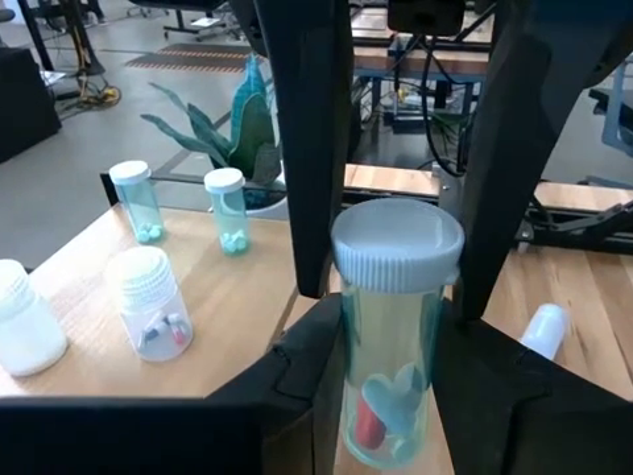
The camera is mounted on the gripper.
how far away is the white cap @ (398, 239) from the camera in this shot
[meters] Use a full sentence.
Looking through the camera, the white cap @ (398, 239) is about 0.088 m away.

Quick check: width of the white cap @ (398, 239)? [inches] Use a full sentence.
A gripper closing on the white cap @ (398, 239) needs an opening of about 1.0 in.

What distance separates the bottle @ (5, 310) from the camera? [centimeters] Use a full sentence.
Measured from the camera, the bottle @ (5, 310) is 22.0 cm away.

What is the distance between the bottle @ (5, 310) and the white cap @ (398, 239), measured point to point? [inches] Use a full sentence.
The 3D distance between the bottle @ (5, 310) and the white cap @ (398, 239) comes to 9.2 in.

